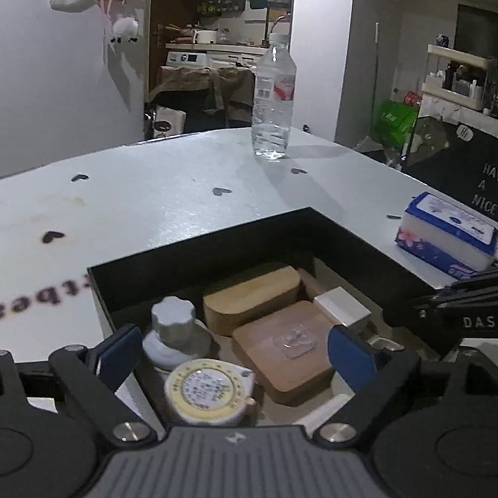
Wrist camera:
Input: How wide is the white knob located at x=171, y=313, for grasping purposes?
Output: Looks like 2.7cm.
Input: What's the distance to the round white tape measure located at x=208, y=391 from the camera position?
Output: Maybe 20.0cm.
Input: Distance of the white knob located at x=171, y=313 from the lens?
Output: 22.7cm or so.
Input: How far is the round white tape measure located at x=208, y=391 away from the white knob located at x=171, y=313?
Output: Roughly 5.7cm.
